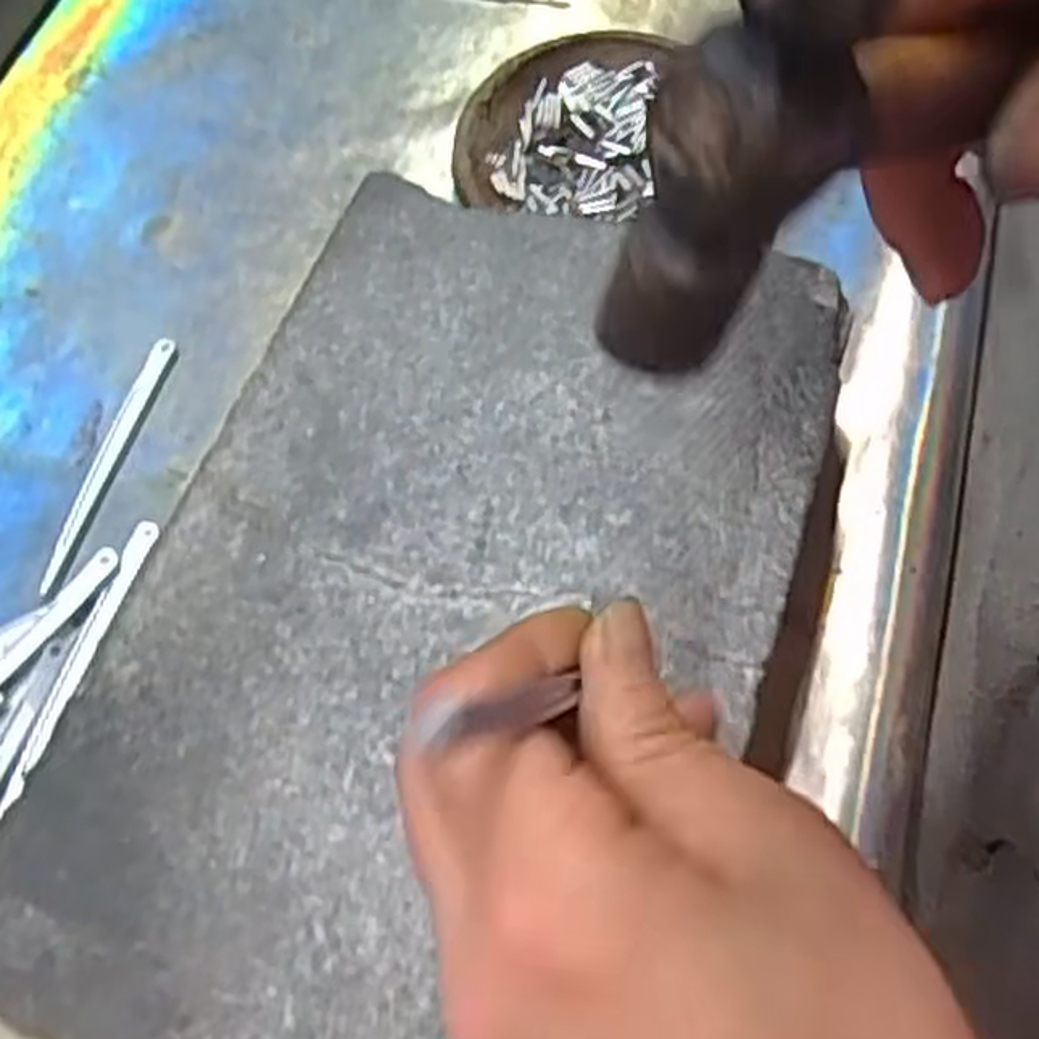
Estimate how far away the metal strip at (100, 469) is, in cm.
35.6
